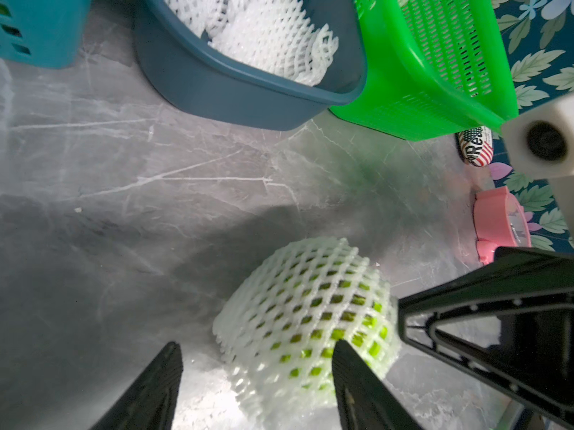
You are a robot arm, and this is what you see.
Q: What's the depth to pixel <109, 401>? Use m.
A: 0.110
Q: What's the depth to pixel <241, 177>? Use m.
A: 0.182
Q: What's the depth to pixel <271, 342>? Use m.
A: 0.114
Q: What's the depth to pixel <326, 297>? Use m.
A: 0.119
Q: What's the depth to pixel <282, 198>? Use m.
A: 0.202
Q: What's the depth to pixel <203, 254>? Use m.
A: 0.153
